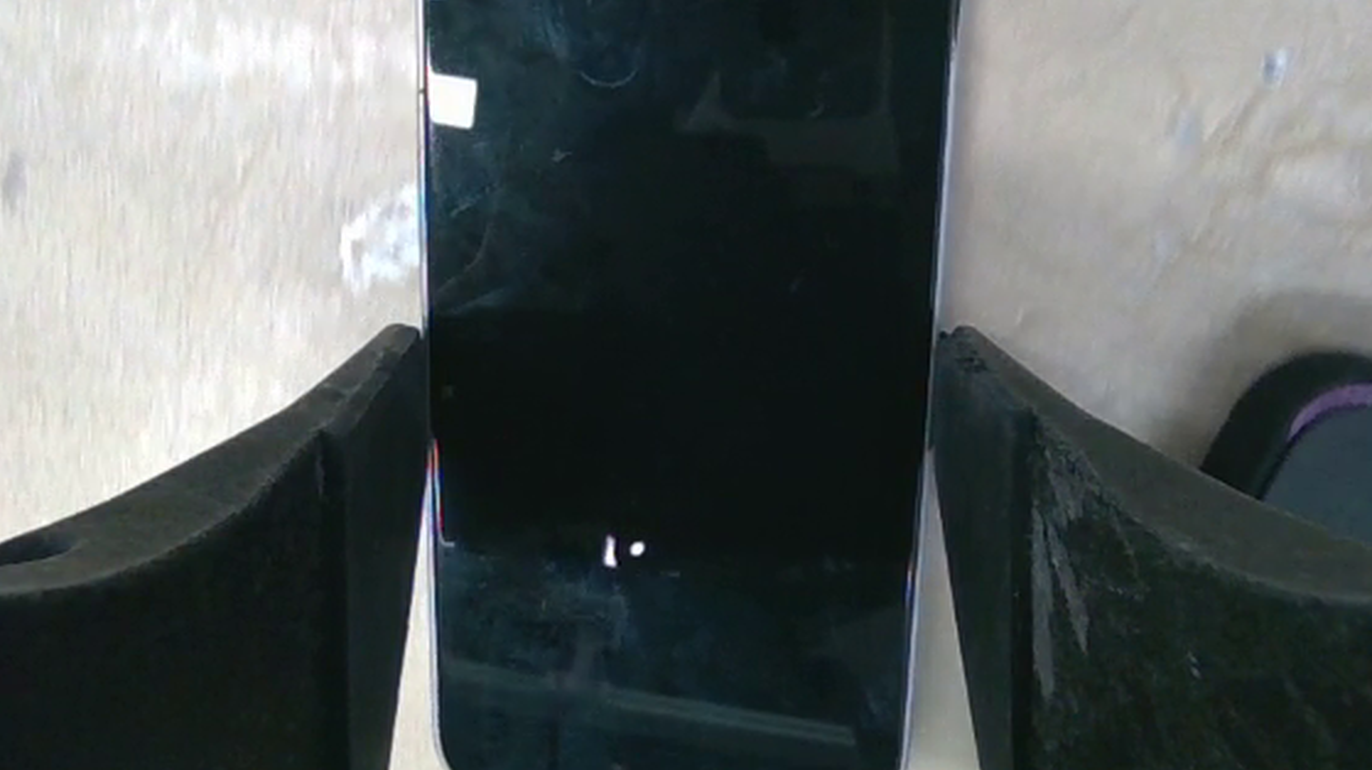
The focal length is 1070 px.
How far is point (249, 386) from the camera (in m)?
0.162
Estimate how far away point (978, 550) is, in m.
0.119
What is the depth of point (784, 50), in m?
0.137
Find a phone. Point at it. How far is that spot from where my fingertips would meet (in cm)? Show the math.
Where the fingertips would meet: pixel (688, 349), depth ≈ 15.0 cm
Phone: pixel (683, 77), depth ≈ 13.9 cm
Ahead = object depth − fingertip depth = 13.9 − 15.0 = -1.1 cm
Right of the fingertips ≈ 0.0 cm
Down from the fingertips ≈ -3.6 cm
Distance = √(ahead² + right² + down²) = √((-1.1)² + 0.0² + (-3.6)²) = 3.8 cm
